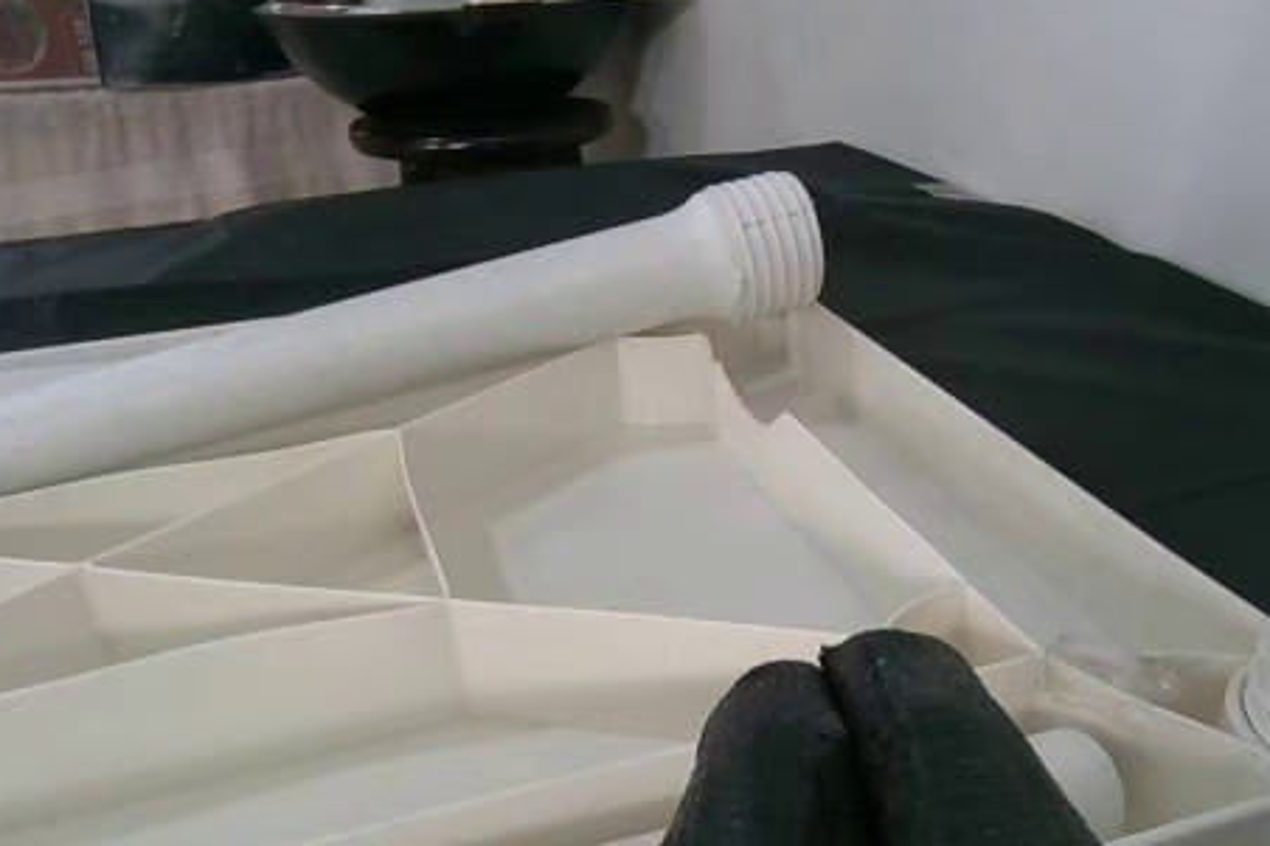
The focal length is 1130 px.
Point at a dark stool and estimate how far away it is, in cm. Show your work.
Location: (476, 153)
Opposite edges: (362, 152), (606, 131)
Span in the image = √((606 − 362)² + (152 − 131)²) = 245 px
Actual span ≈ 21.7 cm
Depth = focal length × actual span ÷ span in the image = 1130 × 21.7 ÷ 245 = 100.1 cm
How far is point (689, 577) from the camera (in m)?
0.326
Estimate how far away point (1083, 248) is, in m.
0.592
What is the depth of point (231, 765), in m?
0.246
